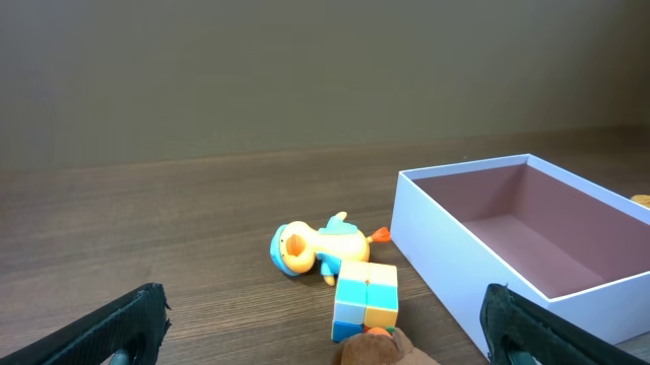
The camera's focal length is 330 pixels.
If the brown plush were perfectly sharp in this shot, would any blur on the yellow duck toy come from it being in front of the focus or behind the focus?
(a) in front of the focus
(b) behind the focus
(b) behind the focus
A time-of-flight sensor at the camera times light round trips. Which gives the longer round trip: the yellow duck toy or the brown plush?
(a) the brown plush
(b) the yellow duck toy
(b) the yellow duck toy
